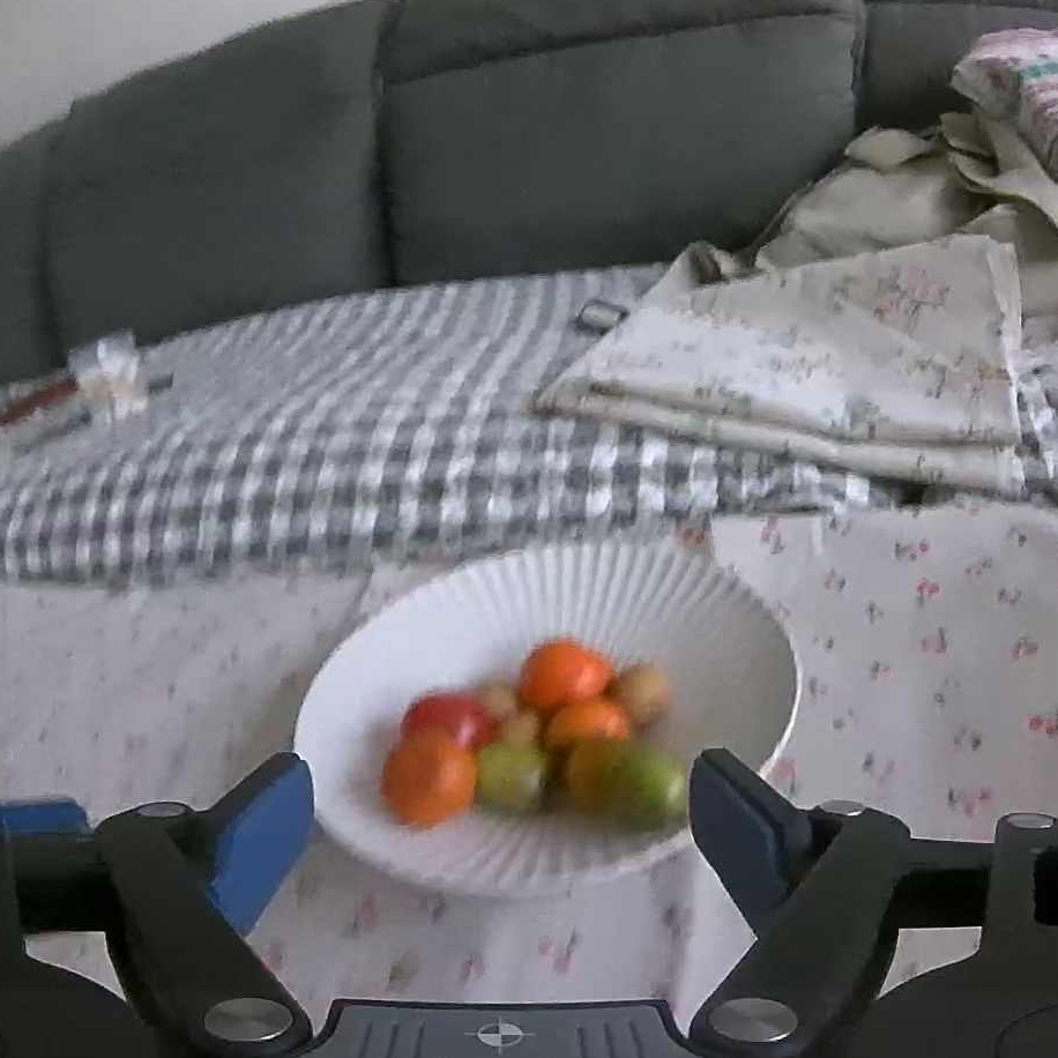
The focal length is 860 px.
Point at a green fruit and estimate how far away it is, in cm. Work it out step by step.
Position in the image: (511, 770)
Edge pixels: (478, 776), (551, 776)
Apparent span = 551 - 478 = 73 px
Real span ≈ 2.9 cm
Depth = focal length × real span / apparent span = 860 × 2.9 / 73 = 34.2 cm
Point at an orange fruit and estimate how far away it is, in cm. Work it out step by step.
Position in the image: (427, 781)
Edge pixels: (429, 731), (429, 826)
Apparent span = 826 - 731 = 95 px
Real span ≈ 3.7 cm
Depth = focal length × real span / apparent span = 860 × 3.7 / 95 = 33.5 cm
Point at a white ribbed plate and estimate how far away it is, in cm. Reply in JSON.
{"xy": [646, 603], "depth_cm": 41.4}
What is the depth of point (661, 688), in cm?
35.8
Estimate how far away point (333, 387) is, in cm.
69.6
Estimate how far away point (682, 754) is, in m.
0.342
